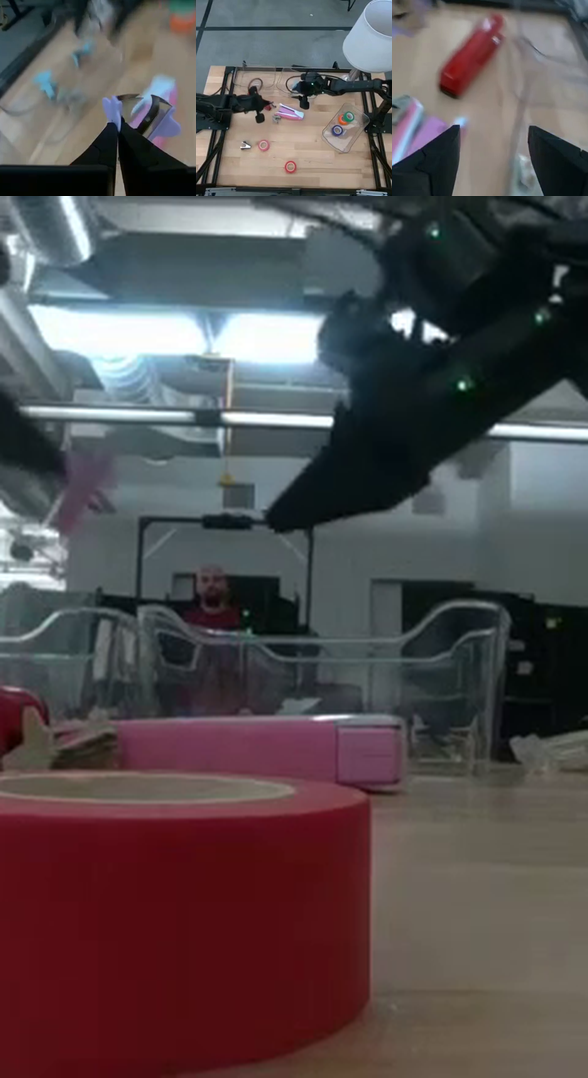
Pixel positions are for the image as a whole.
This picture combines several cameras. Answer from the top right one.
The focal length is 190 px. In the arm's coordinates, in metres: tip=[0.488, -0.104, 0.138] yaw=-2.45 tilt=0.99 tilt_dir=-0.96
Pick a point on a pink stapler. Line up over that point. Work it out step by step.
Pink stapler: at (408, 140)
Spot straight below the gripper: (472, 188)
Offset right in the picture ≈ -0.078 m
Offset up in the picture ≈ 0.042 m
Picture right, in the arm's axes = (cos(yaw), sin(yaw)) = (cos(-2.45), sin(-2.45)) = (-0.770, -0.638)
Picture up, in the arm's axes = (-sin(yaw), cos(yaw)) = (0.638, -0.770)
Move = offset right * picture right + offset up * picture up = -0.078 * (-0.770, -0.638) + 0.042 * (0.638, -0.770) = (0.087, 0.017) m
Target = tip + move = (0.488, -0.104) + (0.087, 0.017) = (0.575, -0.087) m
Length of the move = sqrt(0.087^2 + 0.017^2) = 0.089 m
Already lined up (within 0.02 m)? 0.089 >= 0.02, so no
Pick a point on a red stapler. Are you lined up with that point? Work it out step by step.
Red stapler: at (471, 55)
Spot straight below the gripper: (472, 188)
Offset right in the picture ≈ -0.010 m
Offset up in the picture ≈ 0.173 m
Picture right, in the arm's axes = (cos(yaw), sin(yaw)) = (cos(-2.45), sin(-2.45)) = (-0.770, -0.638)
Picture up, in the arm's axes = (-sin(yaw), cos(yaw)) = (0.638, -0.770)
Move = offset right * picture right + offset up * picture up = -0.010 * (-0.770, -0.638) + 0.173 * (0.638, -0.770) = (0.118, -0.127) m
Target = tip + move = (0.488, -0.104) + (0.118, -0.127) = (0.606, -0.231) m
Length of the move = sqrt(0.118^2 + (-0.127)^2) = 0.173 m
Lined up (within 0.02 m)? 0.173 >= 0.02, so no
